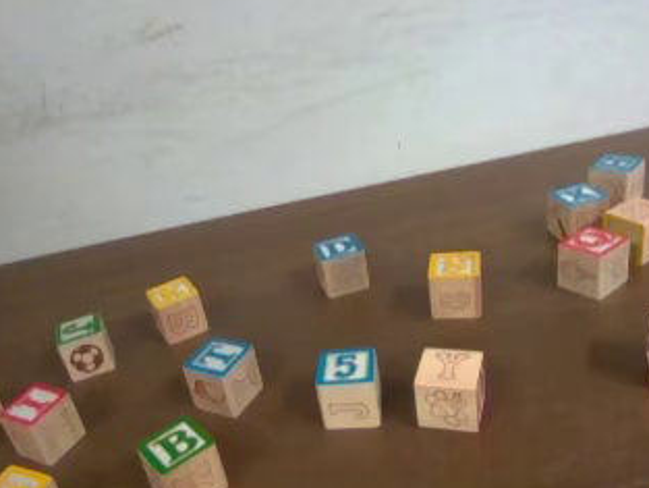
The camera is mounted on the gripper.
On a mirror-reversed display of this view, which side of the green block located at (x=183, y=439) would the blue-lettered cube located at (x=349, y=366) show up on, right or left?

left

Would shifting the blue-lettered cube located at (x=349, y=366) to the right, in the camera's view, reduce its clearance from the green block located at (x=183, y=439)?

no

